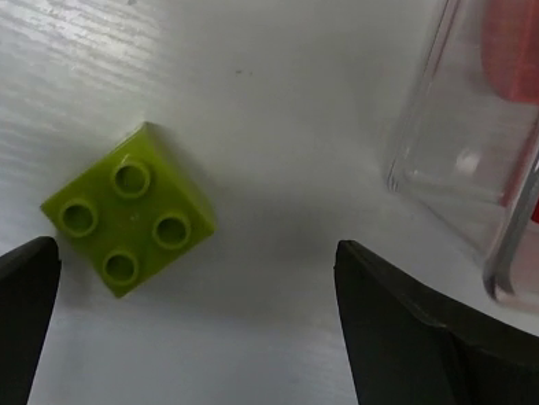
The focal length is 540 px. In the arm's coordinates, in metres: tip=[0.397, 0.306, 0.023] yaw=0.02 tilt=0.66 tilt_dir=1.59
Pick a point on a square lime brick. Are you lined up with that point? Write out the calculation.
Square lime brick: pixel (135, 213)
Going straight down, the gripper lands at: (194, 244)
Offset right in the image ≈ -0.014 m
Offset up in the image ≈ 0.015 m
Image right, in the arm's axes = (cos(yaw), sin(yaw)) = (cos(0.02), sin(0.02)) = (1.000, 0.020)
Image up, in the arm's axes = (-sin(yaw), cos(yaw)) = (-0.020, 1.000)
Move = offset right · image right + offset up · image up = -0.014 · (1.000, 0.020) + 0.015 · (-0.020, 1.000) = (-0.014, 0.015) m
Goal = tip + move = (0.397, 0.306) + (-0.014, 0.015) = (0.383, 0.321) m
Distance to move = √((-0.014)² + 0.015²) = 0.021 m
Lined up (within 0.02 m)? 0.021 ≥ 0.02, so no
